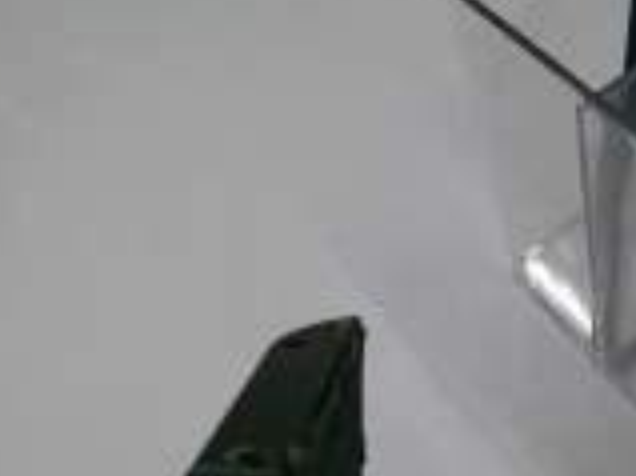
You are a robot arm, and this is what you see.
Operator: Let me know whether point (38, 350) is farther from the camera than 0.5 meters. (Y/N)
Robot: N.
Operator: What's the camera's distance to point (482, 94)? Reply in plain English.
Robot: Close to 0.184 meters.
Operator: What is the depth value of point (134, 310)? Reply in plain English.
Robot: 0.276 meters, roughly.
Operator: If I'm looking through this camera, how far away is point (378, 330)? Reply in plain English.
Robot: Looks like 0.243 meters.
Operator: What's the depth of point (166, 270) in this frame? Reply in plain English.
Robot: Roughly 0.281 meters.
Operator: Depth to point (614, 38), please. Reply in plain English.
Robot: Depth: 0.200 meters.
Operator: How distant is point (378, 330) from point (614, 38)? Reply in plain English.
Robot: It's about 0.099 meters.
